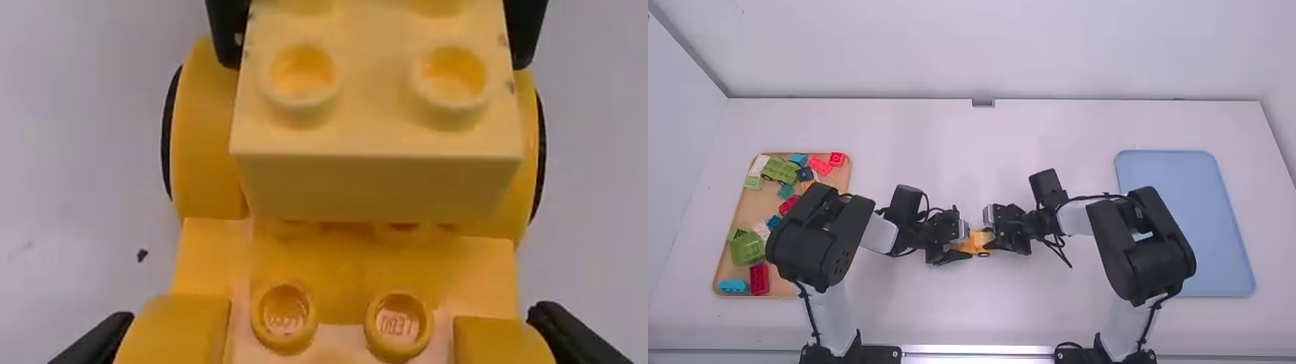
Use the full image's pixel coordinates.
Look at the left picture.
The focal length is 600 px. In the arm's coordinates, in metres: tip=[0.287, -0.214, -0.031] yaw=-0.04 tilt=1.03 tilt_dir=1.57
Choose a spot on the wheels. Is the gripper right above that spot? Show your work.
Wheels: pixel (541, 158)
Going straight down, the gripper lands at: (332, 341)
Error right in the image: about 0.034 m
Error up in the image: about 0.024 m
Image right, in the arm's axes = (cos(yaw), sin(yaw)) = (cos(-0.04), sin(-0.04)) = (0.999, -0.040)
Image up, in the arm's axes = (-sin(yaw), cos(yaw)) = (0.040, 0.999)
Move = error right * image right + error up * image up = 0.034 * (0.999, -0.040) + 0.024 * (0.040, 0.999) = (0.035, 0.023) m
Target = tip + move = (0.287, -0.214) + (0.035, 0.023) = (0.322, -0.191) m
Distance to move = sqrt(0.035^2 + 0.023^2) = 0.042 m
Lined up (within 0.02 m)? 0.042 >= 0.02, so no
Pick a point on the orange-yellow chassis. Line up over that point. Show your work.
Orange-yellow chassis: pixel (341, 266)
Going straight down, the gripper lands at: (332, 341)
Error right in the image: about 0.002 m
Error up in the image: about 0.007 m
Image right, in the arm's axes = (cos(yaw), sin(yaw)) = (cos(-0.04), sin(-0.04)) = (0.999, -0.040)
Image up, in the arm's axes = (-sin(yaw), cos(yaw)) = (0.040, 0.999)
Move = error right * image right + error up * image up = 0.002 * (0.999, -0.040) + 0.007 * (0.040, 0.999) = (0.002, 0.007) m
Target = tip + move = (0.287, -0.214) + (0.002, 0.007) = (0.289, -0.207) m
Distance to move = sqrt(0.002^2 + 0.007^2) = 0.007 m
Lined up to begin with (within 0.02 m)? 0.007 < 0.02, so yes
